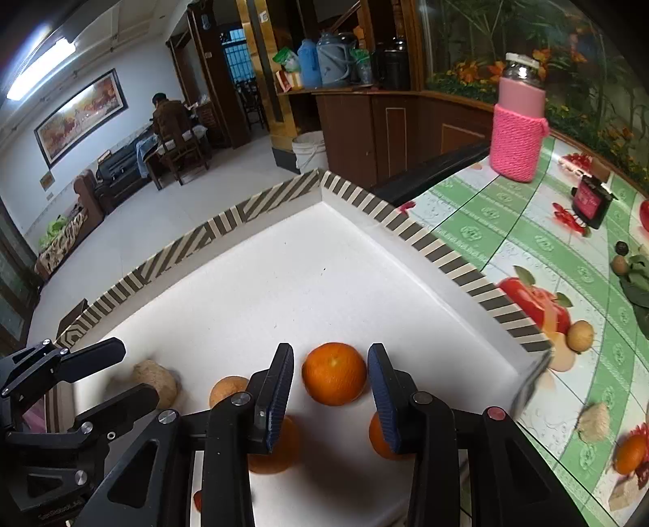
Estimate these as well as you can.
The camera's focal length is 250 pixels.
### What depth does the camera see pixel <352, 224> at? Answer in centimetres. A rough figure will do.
Approximately 20 cm.

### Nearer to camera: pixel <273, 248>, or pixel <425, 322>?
Pixel <425, 322>.

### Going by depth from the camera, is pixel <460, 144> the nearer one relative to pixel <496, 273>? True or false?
False.

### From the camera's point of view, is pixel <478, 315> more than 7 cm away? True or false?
True.

